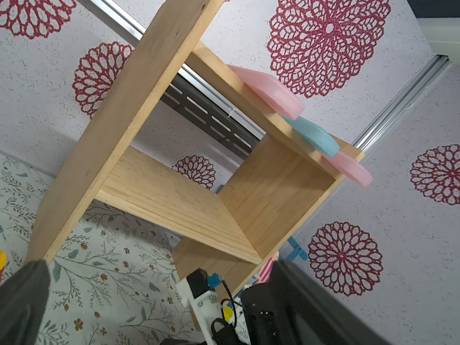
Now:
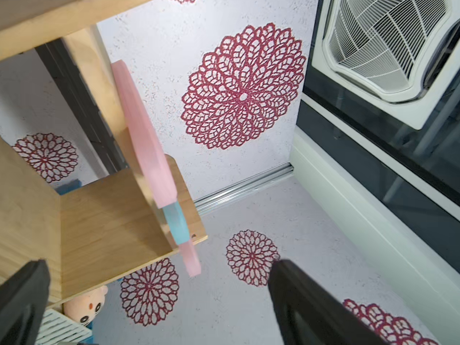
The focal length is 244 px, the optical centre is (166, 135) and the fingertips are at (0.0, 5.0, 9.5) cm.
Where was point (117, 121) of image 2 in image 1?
[237, 82]
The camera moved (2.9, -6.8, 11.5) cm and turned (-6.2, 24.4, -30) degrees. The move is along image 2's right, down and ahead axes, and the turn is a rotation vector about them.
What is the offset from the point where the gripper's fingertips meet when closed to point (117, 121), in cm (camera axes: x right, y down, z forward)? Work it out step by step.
Same point in image 1: (237, 82)
Lens distortion: small
Corrected for the turn = (237, 82) rotated by (6.2, -24.4, 30) degrees = (159, 73)
Disparity in y = 73 - 121 = -48 px
Pixels from centre = 73 - 135 = -62 px
Depth = (focal length × move down - pixels from centre × move ahead) / disparity = (244 × (-6.8) - (-62) × 11.5) / (-48) = (-1659.2 - (-713)) / (-48) = -946.2 / (-48) = 19.7 cm
Right of the camera = (x - centre x) × depth / focal length = (117 - 166) × 19.7 / 244 = -4.0 cm
Down from the camera = (y - centre y) × depth / focal length = (121 - 135) × 19.7 / 244 = -1.1 cm
From the fingertips = (right, down, depth) - fingertips = (-4.0, -1.1, 19.7) - (0.0, 5.0, 9.5) = (-4.0, -6.1, 10.2) cm
Would the fingertips close on that exact spot? no
